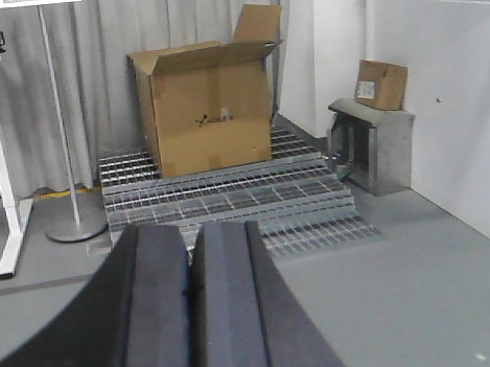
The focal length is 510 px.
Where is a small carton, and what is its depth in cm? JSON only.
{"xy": [381, 82], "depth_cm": 227.7}
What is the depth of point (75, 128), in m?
2.558
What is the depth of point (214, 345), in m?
0.078
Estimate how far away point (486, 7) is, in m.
1.769
